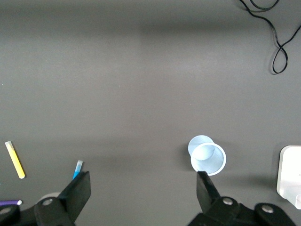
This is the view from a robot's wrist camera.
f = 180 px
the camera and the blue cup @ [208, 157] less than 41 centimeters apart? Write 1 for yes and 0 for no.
0
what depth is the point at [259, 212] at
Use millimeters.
Roughly 93 millimeters
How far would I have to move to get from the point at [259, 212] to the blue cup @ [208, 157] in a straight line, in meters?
Roughly 0.484 meters
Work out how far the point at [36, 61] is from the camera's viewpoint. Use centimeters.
Roughly 55.4 centimeters
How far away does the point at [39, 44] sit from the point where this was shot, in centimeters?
Roughly 54.6 centimeters
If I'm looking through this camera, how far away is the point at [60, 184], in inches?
Roughly 23.9 inches
